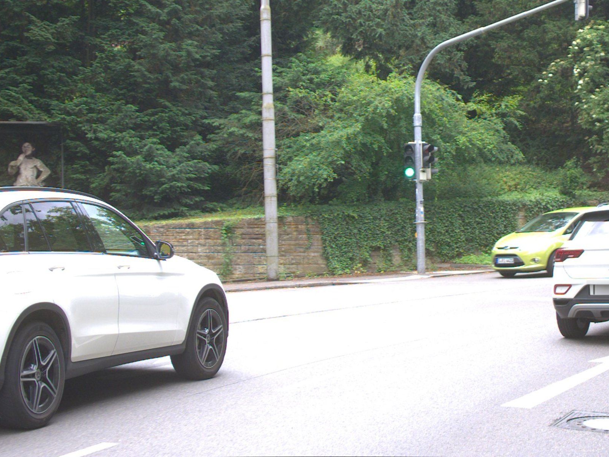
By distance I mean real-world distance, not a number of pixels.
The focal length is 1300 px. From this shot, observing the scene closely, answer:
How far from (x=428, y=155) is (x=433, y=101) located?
6.16 ft

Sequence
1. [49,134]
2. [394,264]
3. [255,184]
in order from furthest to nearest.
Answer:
[255,184] > [49,134] > [394,264]

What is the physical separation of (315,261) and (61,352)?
76.9 feet

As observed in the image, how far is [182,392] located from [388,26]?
86.6ft

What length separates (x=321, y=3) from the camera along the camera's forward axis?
41.9m

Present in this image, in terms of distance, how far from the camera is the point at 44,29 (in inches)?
1566

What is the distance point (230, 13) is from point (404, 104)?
6.18 metres

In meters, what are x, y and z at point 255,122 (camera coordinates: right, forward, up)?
(-1.32, 35.37, 2.85)

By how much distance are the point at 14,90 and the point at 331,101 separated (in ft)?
28.7

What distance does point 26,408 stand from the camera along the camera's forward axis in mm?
8514

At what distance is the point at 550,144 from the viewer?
4046 centimetres

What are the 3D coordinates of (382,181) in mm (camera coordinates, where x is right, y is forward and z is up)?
(2034, 33888, 1206)

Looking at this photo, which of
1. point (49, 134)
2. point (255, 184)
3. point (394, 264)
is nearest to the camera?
point (394, 264)

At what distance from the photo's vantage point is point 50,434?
8.78m

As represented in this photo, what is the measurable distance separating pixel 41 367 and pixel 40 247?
81 cm

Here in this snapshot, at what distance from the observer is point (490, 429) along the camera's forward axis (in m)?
9.10

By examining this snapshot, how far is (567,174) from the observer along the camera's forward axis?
38703 mm

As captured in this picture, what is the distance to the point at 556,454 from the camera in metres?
8.31

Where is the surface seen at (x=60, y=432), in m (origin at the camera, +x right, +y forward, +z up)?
(-1.65, 8.86, -1.37)

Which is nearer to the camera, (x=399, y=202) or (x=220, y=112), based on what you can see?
(x=399, y=202)

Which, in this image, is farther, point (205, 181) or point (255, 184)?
point (255, 184)

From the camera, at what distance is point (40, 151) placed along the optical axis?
34581mm

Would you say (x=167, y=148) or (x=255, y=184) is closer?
(x=167, y=148)
